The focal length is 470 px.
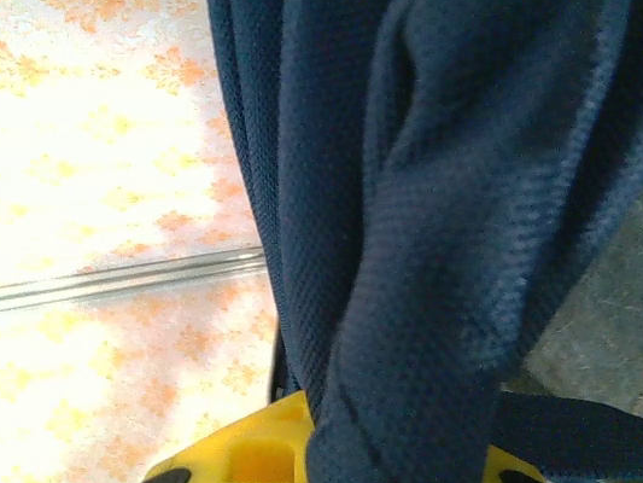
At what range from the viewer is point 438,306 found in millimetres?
60

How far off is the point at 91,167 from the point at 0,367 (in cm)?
36.4

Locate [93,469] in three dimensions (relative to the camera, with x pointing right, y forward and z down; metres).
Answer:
(-0.312, 0.657, 0.312)

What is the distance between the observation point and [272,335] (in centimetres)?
80.4

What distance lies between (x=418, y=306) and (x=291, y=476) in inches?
1.33

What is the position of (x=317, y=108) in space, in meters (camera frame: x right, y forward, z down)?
(-0.001, 0.075, -0.021)

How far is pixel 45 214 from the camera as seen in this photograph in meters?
0.57

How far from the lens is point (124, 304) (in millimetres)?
760

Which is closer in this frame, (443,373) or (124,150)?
(443,373)

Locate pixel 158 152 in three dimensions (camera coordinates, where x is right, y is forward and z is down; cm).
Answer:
(-17.9, 52.6, -9.8)

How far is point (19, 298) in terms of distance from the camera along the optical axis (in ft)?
2.31

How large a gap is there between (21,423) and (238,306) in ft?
1.11

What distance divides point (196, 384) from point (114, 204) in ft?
1.01

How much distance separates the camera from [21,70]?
15.14 inches

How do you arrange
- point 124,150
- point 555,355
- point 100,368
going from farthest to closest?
1. point 100,368
2. point 124,150
3. point 555,355

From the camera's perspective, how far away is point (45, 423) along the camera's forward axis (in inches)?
26.19

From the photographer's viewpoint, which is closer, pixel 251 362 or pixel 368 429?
pixel 368 429

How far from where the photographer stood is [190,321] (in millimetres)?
776

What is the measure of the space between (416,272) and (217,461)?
38mm

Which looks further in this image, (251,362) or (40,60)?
(251,362)

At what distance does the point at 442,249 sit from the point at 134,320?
2.522ft

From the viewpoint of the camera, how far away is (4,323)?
27.74 inches

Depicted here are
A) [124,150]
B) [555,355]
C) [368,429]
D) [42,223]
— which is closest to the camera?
[368,429]
